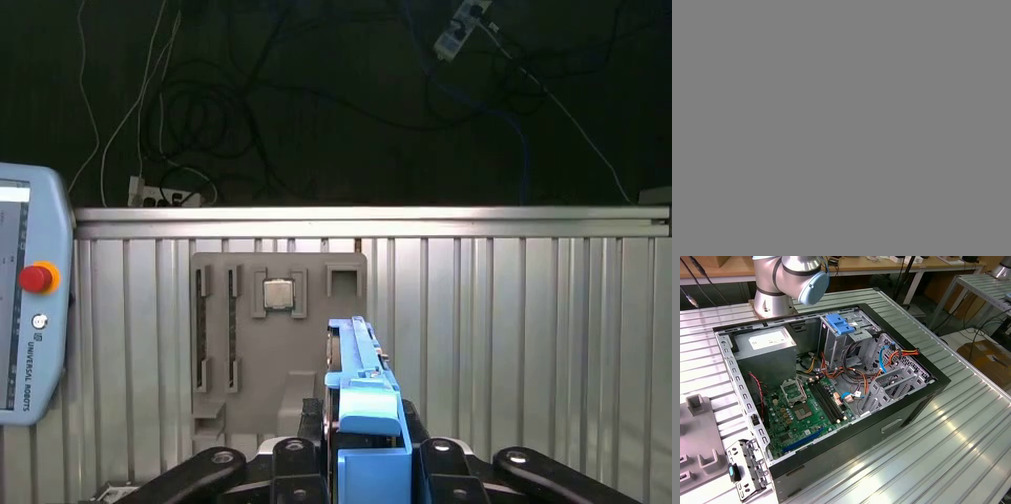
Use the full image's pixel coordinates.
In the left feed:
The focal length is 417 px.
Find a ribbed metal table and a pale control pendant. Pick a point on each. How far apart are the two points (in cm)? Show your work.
Ribbed metal table: at (525, 347), depth ≈ 50.6 cm
Pale control pendant: at (26, 316), depth ≈ 46.4 cm
Difference across the image ≈ 58.3 cm
Depth difference = 50.6 − 46.4 = 4.2 cm
Straight-line distance = √(difference across the image² + depth difference²) = √(58.3² + 4.2²) = 58.5 cm
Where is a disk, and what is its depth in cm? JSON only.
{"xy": [362, 394], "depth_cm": 12.6}
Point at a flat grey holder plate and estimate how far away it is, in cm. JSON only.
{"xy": [226, 347], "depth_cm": 48.7}
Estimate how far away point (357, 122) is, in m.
1.333
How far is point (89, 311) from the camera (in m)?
0.499
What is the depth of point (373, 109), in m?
1.332
